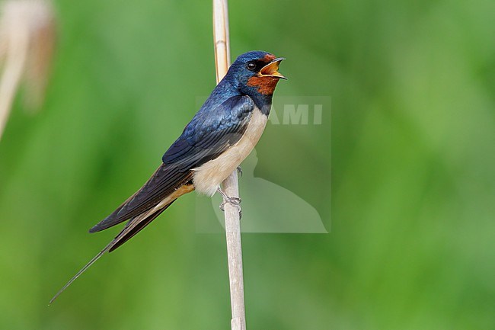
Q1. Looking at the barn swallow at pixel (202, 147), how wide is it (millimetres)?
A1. Approximately 41 mm.

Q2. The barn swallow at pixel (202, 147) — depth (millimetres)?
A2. Approximately 442 mm.

